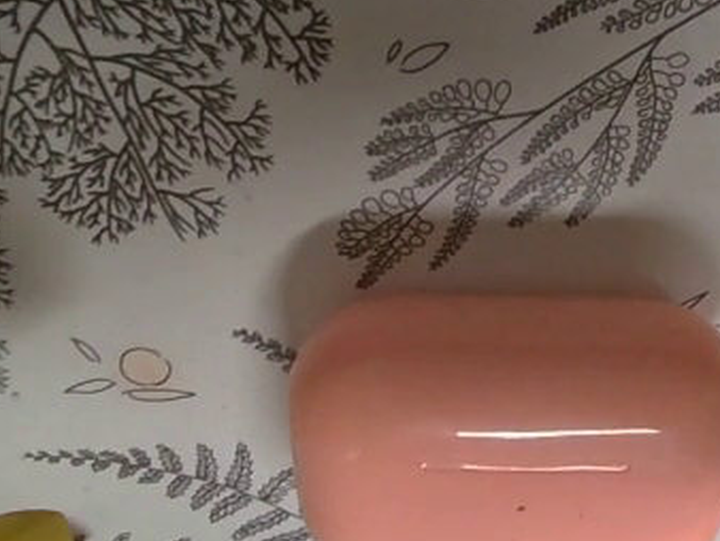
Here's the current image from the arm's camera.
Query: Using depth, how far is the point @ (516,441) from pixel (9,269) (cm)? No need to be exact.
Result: Looks like 7 cm.
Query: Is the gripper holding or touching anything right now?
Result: No gripper can be clearly made out in the view, so I can't see it holding or touching anything.
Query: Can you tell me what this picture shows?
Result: A glossy pink object with rounded corners sits on a pale surface printed with dark leaf and branch designs, with a bit of something yellow at the lower left edge.
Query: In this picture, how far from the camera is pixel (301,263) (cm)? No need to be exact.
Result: Roughly 11 cm.
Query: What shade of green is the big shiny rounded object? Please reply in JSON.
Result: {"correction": "The big shiny rounded object is not green", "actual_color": "pink"}
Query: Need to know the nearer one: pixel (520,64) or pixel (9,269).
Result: Pixel (520,64) is closer to the camera.
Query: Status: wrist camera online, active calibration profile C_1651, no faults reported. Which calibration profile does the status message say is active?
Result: Profile C_1651
